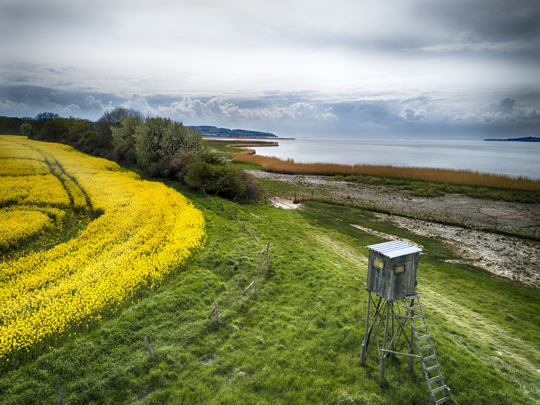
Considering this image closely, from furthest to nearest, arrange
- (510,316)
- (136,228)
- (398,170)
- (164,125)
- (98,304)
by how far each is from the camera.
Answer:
1. (398,170)
2. (164,125)
3. (136,228)
4. (510,316)
5. (98,304)

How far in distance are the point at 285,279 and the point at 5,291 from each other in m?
13.7

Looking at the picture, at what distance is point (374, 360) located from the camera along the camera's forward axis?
9.26 m

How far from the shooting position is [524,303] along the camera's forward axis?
15.2 metres

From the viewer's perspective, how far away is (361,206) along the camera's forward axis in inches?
1421

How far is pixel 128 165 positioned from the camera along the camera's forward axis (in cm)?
5418

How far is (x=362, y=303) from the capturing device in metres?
12.5

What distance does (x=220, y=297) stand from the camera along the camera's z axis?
13.1 m

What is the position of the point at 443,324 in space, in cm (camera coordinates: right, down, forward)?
(787, 555, 1172)

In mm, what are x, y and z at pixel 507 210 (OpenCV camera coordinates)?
(32739, 1166, 35501)

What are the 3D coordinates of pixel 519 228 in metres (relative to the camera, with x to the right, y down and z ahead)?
(28.13, 2.89, 28.99)

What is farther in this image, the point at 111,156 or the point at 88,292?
the point at 111,156

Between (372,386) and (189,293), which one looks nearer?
(372,386)

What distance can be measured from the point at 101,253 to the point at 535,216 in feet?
156

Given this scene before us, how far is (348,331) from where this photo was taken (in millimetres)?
10645

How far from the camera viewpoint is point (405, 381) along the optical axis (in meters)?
8.40

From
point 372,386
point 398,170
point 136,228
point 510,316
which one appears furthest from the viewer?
point 398,170

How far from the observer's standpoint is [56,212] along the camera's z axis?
2227cm

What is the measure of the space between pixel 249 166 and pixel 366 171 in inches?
1144

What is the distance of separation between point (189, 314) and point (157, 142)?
4011 cm

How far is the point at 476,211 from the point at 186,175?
132ft

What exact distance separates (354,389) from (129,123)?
224 feet

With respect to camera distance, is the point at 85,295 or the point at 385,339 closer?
the point at 385,339
